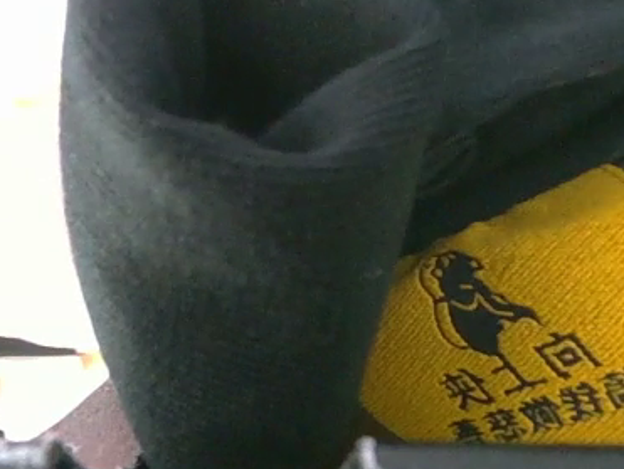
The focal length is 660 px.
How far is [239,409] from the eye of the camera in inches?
2.70

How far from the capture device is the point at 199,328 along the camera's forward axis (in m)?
0.067

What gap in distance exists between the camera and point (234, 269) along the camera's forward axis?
6.5 centimetres

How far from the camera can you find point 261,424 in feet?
0.228

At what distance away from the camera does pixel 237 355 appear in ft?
0.221

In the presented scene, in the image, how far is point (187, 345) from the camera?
0.068 m

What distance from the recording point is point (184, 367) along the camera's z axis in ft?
0.224

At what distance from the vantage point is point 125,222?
0.221ft

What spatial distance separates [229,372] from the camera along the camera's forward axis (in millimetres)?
68
